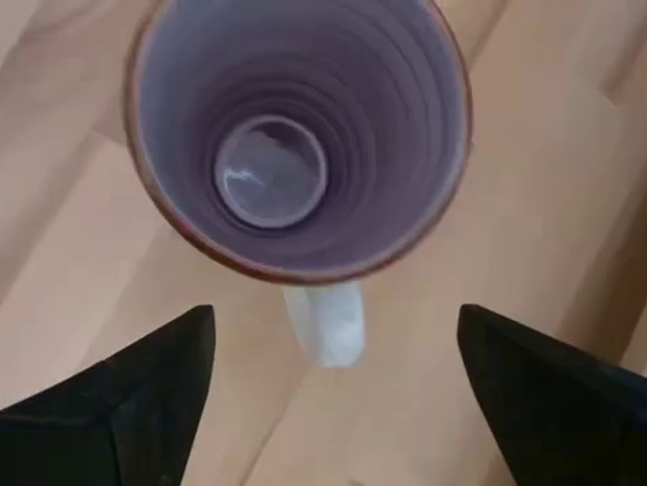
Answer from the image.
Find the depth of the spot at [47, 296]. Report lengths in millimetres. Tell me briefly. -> The spot at [47, 296] lies at roughly 180 mm from the camera.
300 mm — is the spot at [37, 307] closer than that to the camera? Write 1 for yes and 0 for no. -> 1
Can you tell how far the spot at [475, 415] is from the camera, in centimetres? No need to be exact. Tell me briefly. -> The spot at [475, 415] lies at roughly 23 cm from the camera.
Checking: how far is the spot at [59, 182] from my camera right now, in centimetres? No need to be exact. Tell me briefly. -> From the lens, the spot at [59, 182] is about 18 cm away.
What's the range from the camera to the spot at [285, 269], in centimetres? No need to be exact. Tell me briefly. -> The camera sees the spot at [285, 269] at a depth of 10 cm.
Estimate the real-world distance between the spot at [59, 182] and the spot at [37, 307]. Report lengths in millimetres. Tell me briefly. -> A string stretched from the spot at [59, 182] to the spot at [37, 307] would measure 54 mm.
